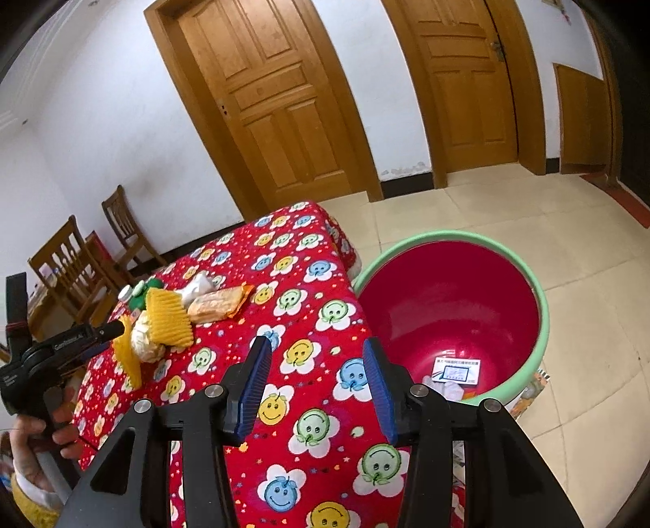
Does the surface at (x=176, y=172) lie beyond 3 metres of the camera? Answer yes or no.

no

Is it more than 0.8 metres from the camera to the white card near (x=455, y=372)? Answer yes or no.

no

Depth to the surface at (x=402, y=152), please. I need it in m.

1.32

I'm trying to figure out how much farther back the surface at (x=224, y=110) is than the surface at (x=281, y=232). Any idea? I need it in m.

0.96

